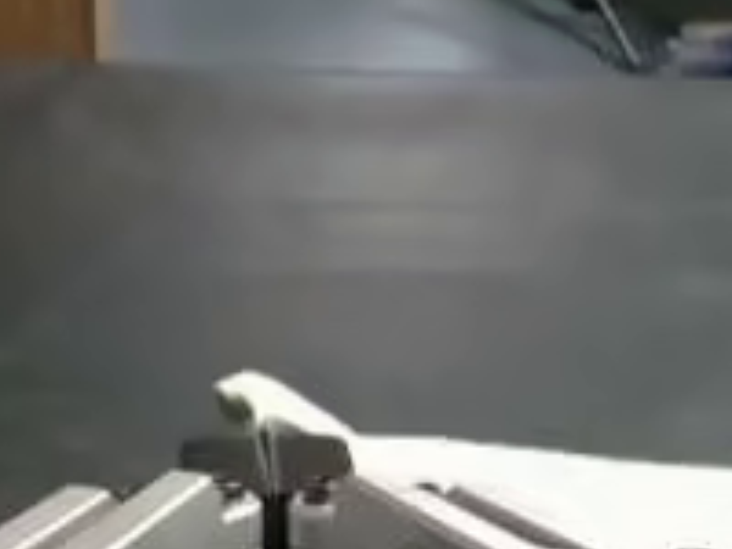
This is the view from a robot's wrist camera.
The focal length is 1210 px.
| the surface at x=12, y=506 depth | 279mm |
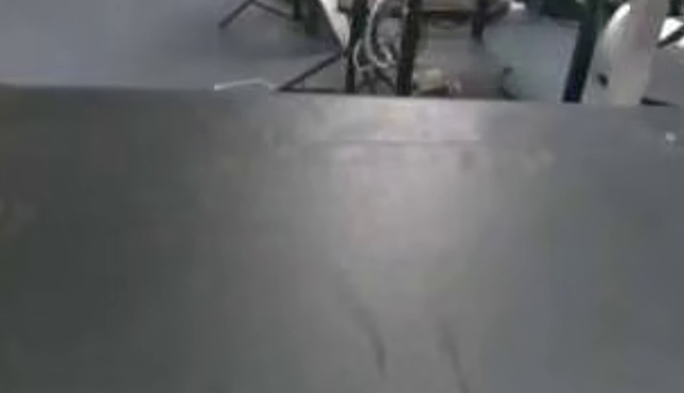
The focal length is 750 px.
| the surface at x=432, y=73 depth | 2749mm |
